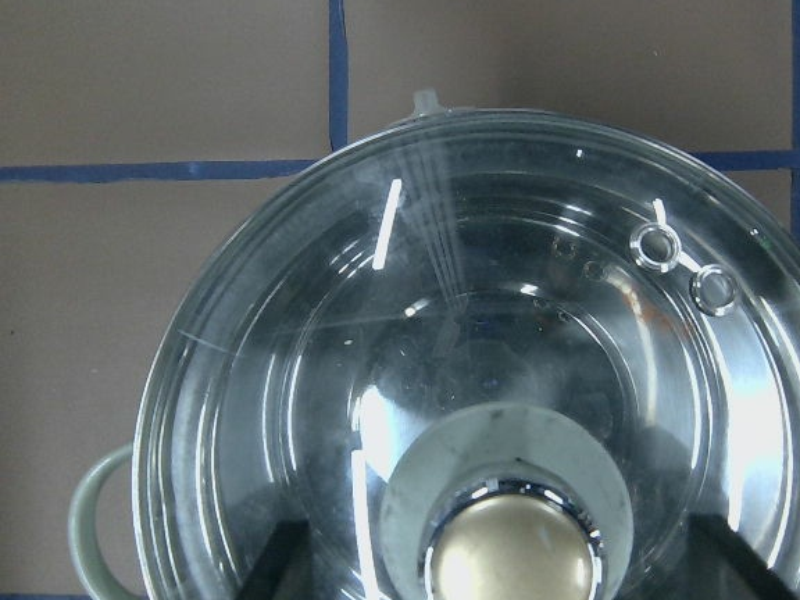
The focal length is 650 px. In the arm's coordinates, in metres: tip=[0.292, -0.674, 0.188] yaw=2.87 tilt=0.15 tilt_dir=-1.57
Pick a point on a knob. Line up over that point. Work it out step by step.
Knob: at (511, 557)
Going straight down, the gripper lands at: (494, 532)
Error right in the picture: about 0.004 m
Error up in the picture: about -0.002 m
Picture right, in the arm's axes = (cos(yaw), sin(yaw)) = (cos(2.87), sin(2.87)) = (-0.963, 0.268)
Picture up, in the arm's axes = (-sin(yaw), cos(yaw)) = (-0.268, -0.963)
Move = error right * picture right + error up * picture up = 0.004 * (-0.963, 0.268) + (-0.002) * (-0.268, -0.963) = (-0.003, 0.003) m
Goal = tip + move = (0.292, -0.674) + (-0.003, 0.003) = (0.289, -0.671) m
Distance to move = sqrt((-0.003)^2 + 0.003^2) = 0.004 m
Lined up before the move (within 0.02 m)? 0.004 < 0.02, so yes
